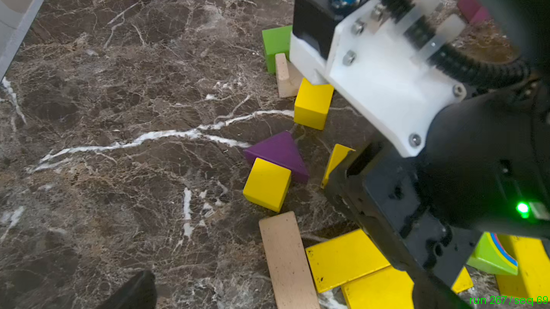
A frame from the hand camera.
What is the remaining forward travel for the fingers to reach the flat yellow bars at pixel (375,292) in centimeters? 5.6 centimeters
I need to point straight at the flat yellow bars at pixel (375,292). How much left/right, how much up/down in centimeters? 6.6 centimeters right and 8.7 centimeters down
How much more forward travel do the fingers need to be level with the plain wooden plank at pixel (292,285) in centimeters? 6.0 centimeters
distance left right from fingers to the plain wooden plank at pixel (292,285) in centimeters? 0.7 centimeters right
